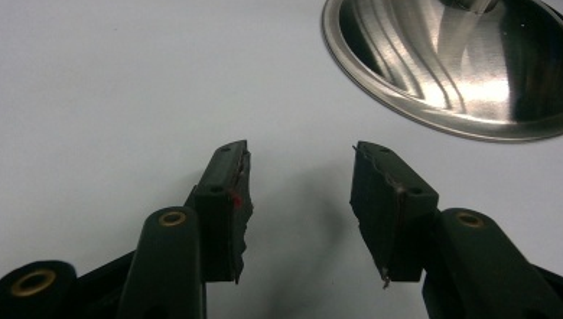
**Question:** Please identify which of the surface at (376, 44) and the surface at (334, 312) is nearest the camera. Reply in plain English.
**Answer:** It's the surface at (334, 312).

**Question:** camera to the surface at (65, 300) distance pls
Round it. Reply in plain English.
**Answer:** The depth is 5cm.

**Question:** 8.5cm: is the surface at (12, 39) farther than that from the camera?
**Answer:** Yep

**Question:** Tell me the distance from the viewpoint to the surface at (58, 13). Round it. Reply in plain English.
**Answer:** It's about 17cm away.

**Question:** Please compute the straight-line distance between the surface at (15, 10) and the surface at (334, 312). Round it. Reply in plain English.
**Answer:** About 22cm, straight-line.

